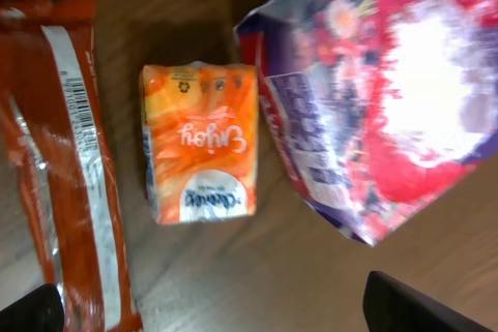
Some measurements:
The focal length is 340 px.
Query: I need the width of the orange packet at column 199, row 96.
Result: Something like 52 millimeters.
